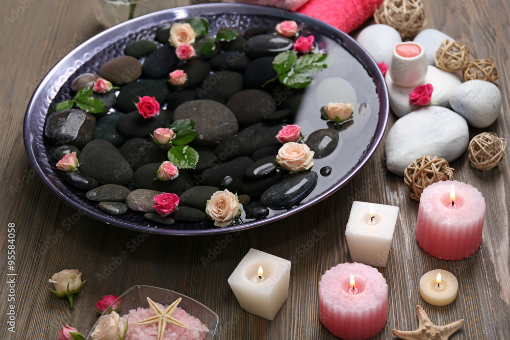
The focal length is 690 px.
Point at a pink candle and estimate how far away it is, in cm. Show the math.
Pixel: (451, 220)
Endpoints: (445, 259), (455, 180)
Apparent span = sqrt((455 - 445)^2 + (259 - 180)^2) = 80 px
Real span: about 8.6 cm
Distance = focal length * real span / apparent span = 690 * 8.6 / 80 = 74.2 cm
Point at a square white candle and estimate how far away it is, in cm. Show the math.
Pixel: (263, 287)
Endpoints: (259, 250), (262, 317)
Apparent span = sqrt((262 - 259)^2 + (317 - 250)^2) = 67 px
Real span: about 7.0 cm
Distance = focal length * real span / apparent span = 690 * 7.0 / 67 = 72.1 cm
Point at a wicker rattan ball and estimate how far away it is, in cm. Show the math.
Pixel: (425, 174)
Endpoints: (406, 185), (447, 162)
Apparent span = sqrt((447 - 406)^2 + (185 - 162)^2) = 47 px
Real span: about 5.5 cm
Distance = focal length * real span / apparent span = 690 * 5.5 / 47 = 80.7 cm
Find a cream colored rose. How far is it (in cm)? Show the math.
Pixel: (223, 208)
Endpoints: (220, 227), (225, 189)
Apparent span = sqrt((225 - 220)^2 + (227 - 189)^2) = 38 px
Real span: about 4.1 cm
Distance = focal length * real span / apparent span = 690 * 4.1 / 38 = 74.4 cm
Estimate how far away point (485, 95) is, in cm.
86.4
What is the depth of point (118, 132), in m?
0.863
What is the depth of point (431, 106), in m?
0.879
